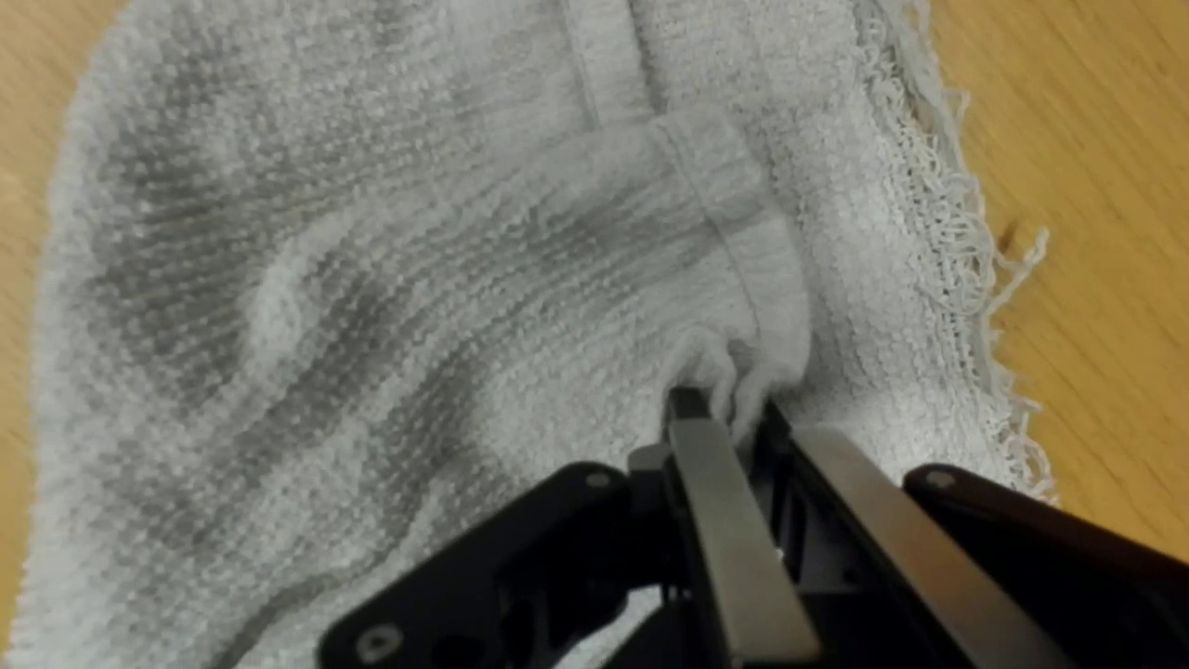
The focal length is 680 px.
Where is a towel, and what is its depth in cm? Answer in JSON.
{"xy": [558, 279], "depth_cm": 16.8}
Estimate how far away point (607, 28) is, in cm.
16.1
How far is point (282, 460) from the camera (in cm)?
15.5
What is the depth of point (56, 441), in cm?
14.0
